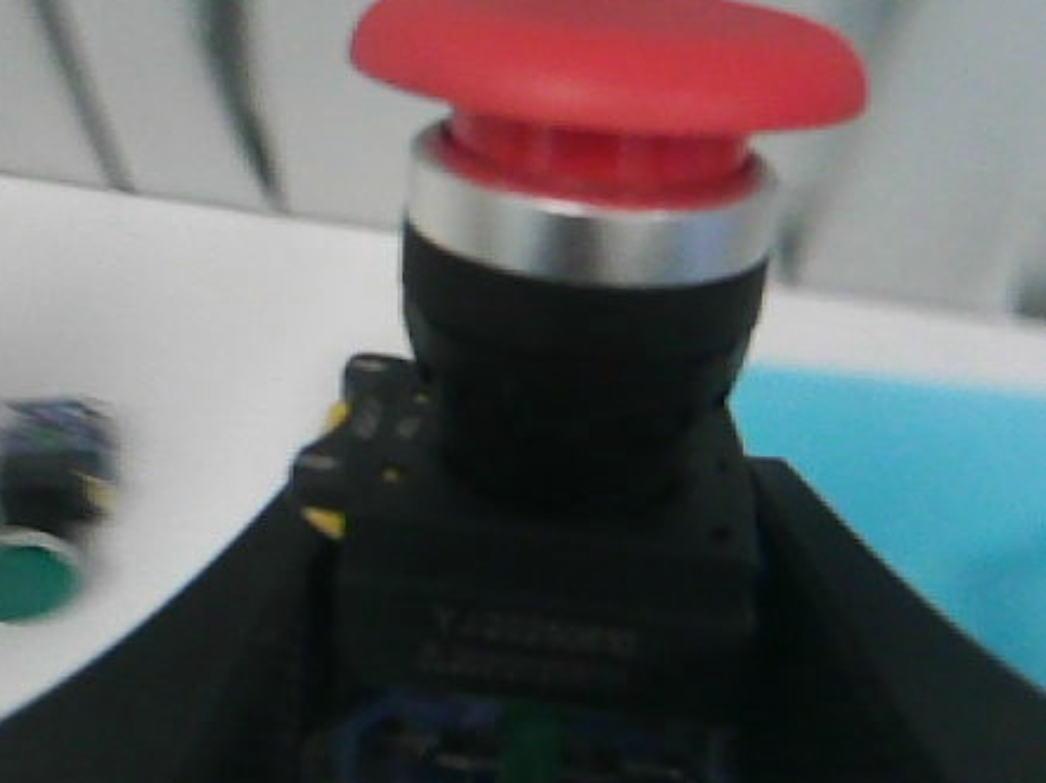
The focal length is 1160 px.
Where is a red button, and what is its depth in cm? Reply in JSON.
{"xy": [602, 91], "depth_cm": 8.0}
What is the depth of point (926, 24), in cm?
41.5
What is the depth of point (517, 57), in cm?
8.1
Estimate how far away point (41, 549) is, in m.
0.391
